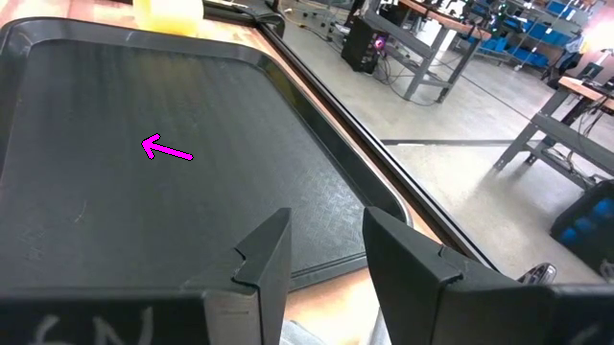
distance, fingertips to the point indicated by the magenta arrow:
265 millimetres
